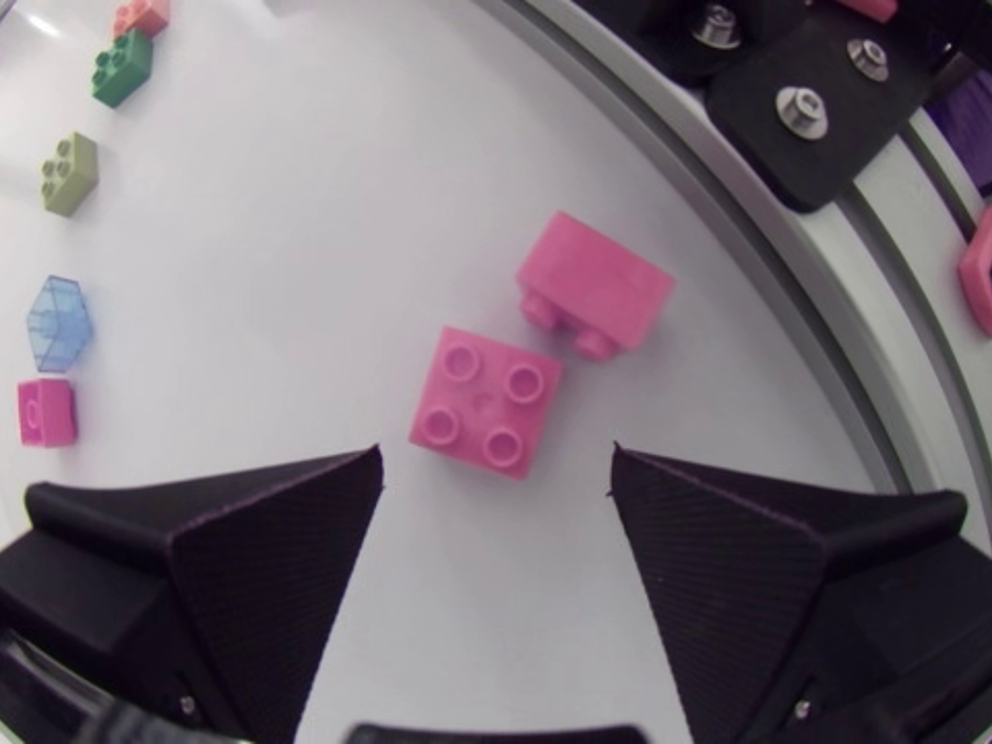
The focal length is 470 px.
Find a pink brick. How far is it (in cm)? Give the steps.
Location: (486, 404)
Edge pixels: (465, 462), (504, 344)
Apparent size = √((504 − 465)² + (462 − 344)²) = 124 px
Physical size ≈ 3.2 cm
Distance = focal length × physical size ÷ apparent size = 470 × 3.2 ÷ 124 = 12.1 cm
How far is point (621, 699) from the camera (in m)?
0.118
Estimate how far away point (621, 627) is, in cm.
12.2
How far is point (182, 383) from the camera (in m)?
0.145
